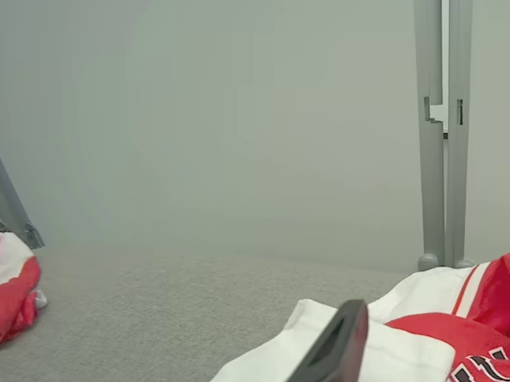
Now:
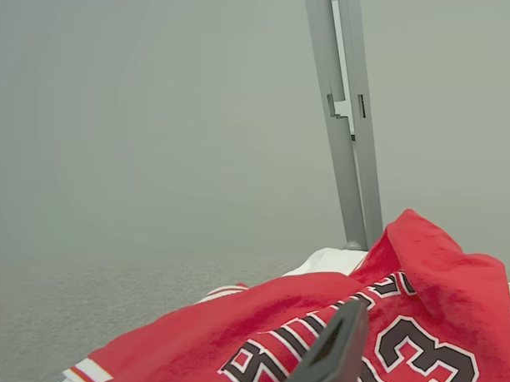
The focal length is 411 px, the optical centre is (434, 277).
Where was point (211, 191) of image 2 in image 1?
[294, 187]
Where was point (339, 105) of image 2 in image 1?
[435, 109]
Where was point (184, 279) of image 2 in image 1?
[257, 293]
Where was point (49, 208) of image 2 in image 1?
[143, 189]
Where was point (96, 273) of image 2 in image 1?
[171, 272]
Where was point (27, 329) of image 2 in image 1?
[93, 332]
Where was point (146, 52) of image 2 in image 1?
[246, 42]
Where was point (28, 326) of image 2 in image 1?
[95, 330]
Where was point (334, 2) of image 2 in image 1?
out of view
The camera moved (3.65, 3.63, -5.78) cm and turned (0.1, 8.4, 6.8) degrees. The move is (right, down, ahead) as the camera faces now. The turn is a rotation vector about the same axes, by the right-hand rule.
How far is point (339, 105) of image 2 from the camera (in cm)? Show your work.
Match in image 1: (435, 109)
Lens distortion: small
Corrected for the turn = (435, 109) rotated by (-0.1, -8.4, -6.8) degrees = (354, 112)
Parallax in x = 354 − 339 = 15 px
Pixels from centre = 354 − 434 = -80 px
Depth = (focal length × move right − pixels from centre × move ahead) / parallax = (411 × 3.65 − (-80) × (-5.78)) / 15 = (1500.15 − 462.4) / 15 = 1037.75 / 15 = 69.2 cm
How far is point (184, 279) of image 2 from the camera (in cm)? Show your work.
Match in image 1: (257, 293)
Lens distortion: small
Corrected for the turn = (257, 293) rotated by (-0.1, -8.4, -6.8) degrees = (184, 321)
Parallax in y = 321 − 279 = 42 px
Pixels from centre = 321 − 277 = 44 px
Depth = (focal length × move down − pixels from centre × move ahead) / parallax = (411 × 3.63 − 44 × (-5.78)) / 42 = (1491.93 − (-254.32)) / 42 = 1746.25 / 42 = 41.6 cm
